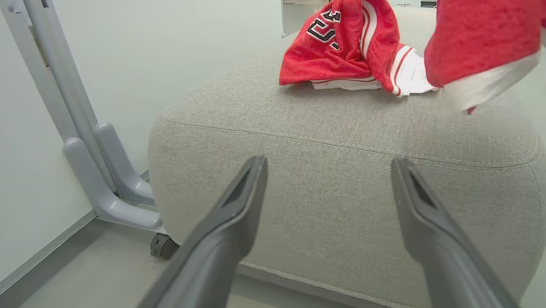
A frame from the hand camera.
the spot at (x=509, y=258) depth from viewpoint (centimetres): 29.9
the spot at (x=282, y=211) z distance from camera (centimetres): 38.6
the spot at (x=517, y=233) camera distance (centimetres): 28.8
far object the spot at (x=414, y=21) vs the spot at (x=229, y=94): spot at (x=414, y=21)
